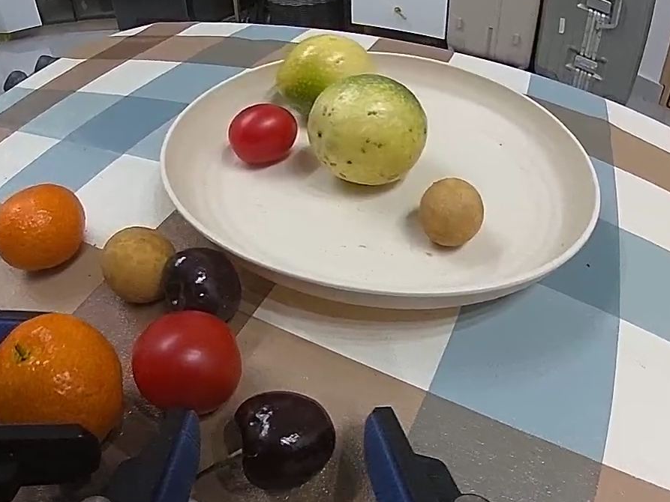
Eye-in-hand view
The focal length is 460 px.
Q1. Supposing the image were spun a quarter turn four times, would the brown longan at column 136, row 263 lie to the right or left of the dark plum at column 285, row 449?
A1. left

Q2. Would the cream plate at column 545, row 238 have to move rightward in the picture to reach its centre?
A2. no

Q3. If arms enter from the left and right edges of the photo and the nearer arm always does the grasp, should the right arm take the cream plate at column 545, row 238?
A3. yes

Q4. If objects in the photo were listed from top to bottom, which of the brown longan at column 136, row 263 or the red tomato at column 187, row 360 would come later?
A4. the red tomato

